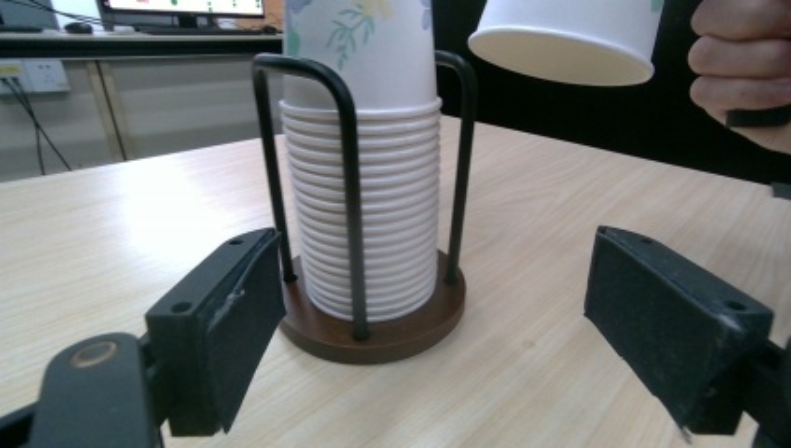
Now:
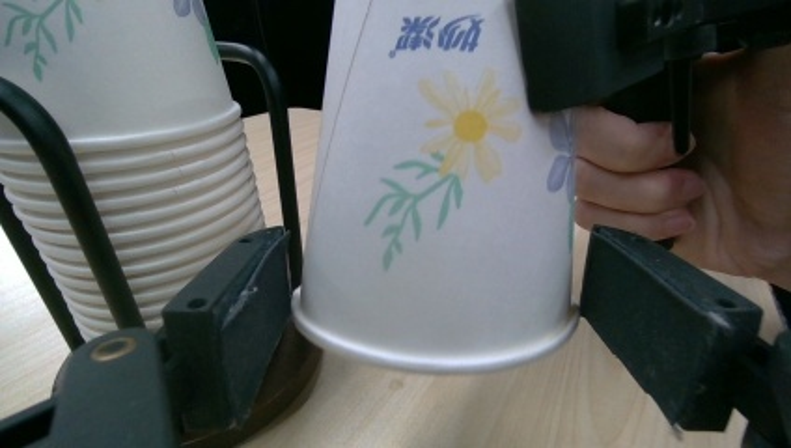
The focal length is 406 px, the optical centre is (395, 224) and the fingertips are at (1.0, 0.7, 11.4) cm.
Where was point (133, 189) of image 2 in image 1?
[379, 148]
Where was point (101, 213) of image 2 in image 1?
[360, 164]
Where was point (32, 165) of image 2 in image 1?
[319, 126]
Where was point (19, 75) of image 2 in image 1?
[329, 66]
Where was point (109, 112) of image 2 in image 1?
[374, 93]
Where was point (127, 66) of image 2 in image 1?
[391, 63]
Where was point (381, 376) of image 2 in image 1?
[516, 335]
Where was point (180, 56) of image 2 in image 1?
[418, 58]
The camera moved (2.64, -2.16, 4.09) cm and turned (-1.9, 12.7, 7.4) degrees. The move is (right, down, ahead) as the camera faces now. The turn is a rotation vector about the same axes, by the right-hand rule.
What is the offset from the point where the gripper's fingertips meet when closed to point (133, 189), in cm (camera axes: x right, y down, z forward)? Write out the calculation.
Same point in image 1: (379, 148)
Lens distortion: small
With the camera's turn undone = (379, 148) rotated by (1.9, -12.7, -7.4) degrees = (275, 140)
Parallax in x = 275 − 133 = 142 px
Pixels from centre = 275 − 395 = -120 px
Depth = (focal length × move right − pixels from centre × move ahead) / parallax = (406 × 2.64 − (-120) × 4.09) / 142 = (1071.84 − (-490.8)) / 142 = 1562.64 / 142 = 11.0 cm
Right of the camera = (x − centre x) × depth / focal length = (133 − 395) × 11.0 / 406 = -7.1 cm
Down from the camera = (y − centre y) × depth / focal length = (189 − 224) × 11.0 / 406 = -0.9 cm
From the fingertips = (right, down, depth) − fingertips = (-7.1, -0.9, 11.0) − (1.0, 0.7, 11.4) = (-8.1, -1.6, -0.4) cm
Would closing now pinch that exact spot? no
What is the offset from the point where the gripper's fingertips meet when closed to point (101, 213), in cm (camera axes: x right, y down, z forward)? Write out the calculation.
Same point in image 1: (360, 164)
Lens distortion: small
With the camera's turn undone = (360, 164) rotated by (1.9, -12.7, -7.4) degrees = (257, 158)
Parallax in x = 257 − 101 = 156 px
Pixels from centre = 257 − 395 = -138 px
Depth = (focal length × move right − pixels from centre × move ahead) / parallax = (406 × 2.64 − (-138) × 4.09) / 156 = (1071.84 − (-564.42)) / 156 = 1636.26 / 156 = 10.5 cm
Right of the camera = (x − centre x) × depth / focal length = (101 − 395) × 10.5 / 406 = -7.6 cm
Down from the camera = (y − centre y) × depth / focal length = (213 − 224) × 10.5 / 406 = -0.3 cm
From the fingertips = (right, down, depth) − fingertips = (-7.6, -0.3, 10.5) − (1.0, 0.7, 11.4) = (-8.6, -1.0, -0.9) cm
Would closing now pinch that exact spot? no
